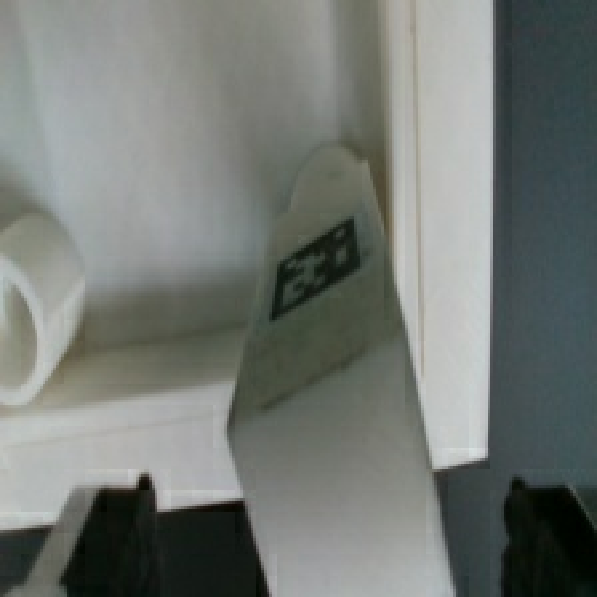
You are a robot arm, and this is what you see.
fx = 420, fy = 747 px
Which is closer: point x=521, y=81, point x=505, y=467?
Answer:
Point x=521, y=81
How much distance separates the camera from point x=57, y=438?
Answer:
6.0 inches
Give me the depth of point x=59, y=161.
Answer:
6.2 inches
